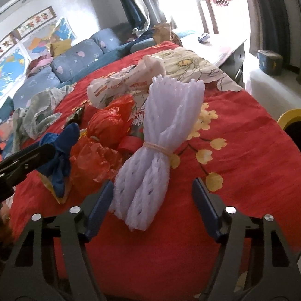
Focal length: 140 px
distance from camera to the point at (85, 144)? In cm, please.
14.3
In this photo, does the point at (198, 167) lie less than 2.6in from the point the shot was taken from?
Nope
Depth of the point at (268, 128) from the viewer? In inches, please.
4.7
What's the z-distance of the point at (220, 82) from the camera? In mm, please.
194
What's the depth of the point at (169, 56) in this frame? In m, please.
0.347
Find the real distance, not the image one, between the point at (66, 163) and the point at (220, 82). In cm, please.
25.7
